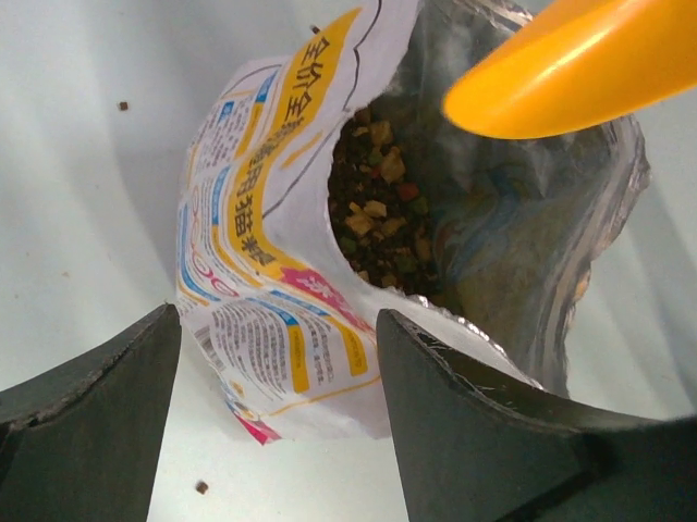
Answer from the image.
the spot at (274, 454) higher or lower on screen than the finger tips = lower
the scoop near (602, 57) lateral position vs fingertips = 9.7 cm to the right
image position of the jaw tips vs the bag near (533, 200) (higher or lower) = lower
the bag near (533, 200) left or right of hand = right
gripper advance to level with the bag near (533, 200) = 11.9 cm
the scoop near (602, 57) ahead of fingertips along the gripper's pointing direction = 5.0 cm
